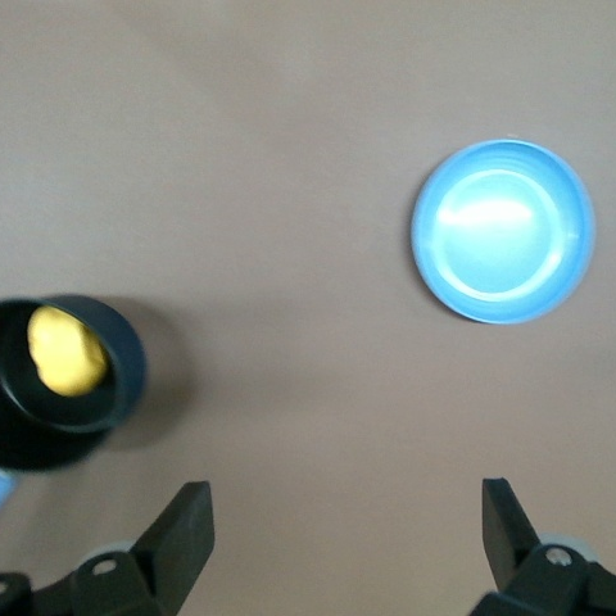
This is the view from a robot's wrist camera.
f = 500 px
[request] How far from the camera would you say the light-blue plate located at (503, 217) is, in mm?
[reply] 550 millimeters
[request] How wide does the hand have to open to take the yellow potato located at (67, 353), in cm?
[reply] 8.9 centimeters
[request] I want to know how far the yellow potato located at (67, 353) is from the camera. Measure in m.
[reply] 0.484 meters
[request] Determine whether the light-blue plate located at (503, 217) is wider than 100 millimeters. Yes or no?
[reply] yes
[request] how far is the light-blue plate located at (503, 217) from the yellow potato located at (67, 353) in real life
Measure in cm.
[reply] 47.2 centimeters
